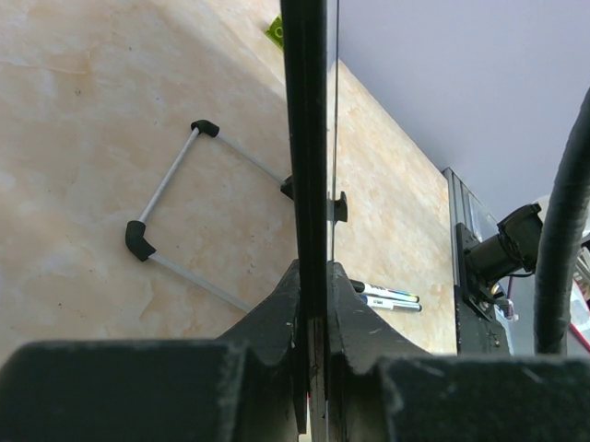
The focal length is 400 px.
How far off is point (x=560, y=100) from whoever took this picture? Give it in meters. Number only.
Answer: 0.74
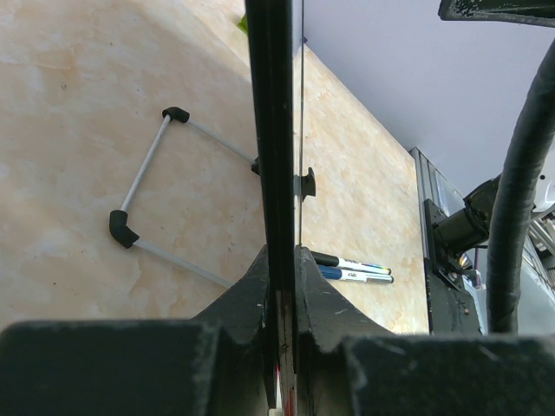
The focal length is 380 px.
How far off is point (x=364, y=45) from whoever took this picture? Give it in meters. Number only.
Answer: 0.78
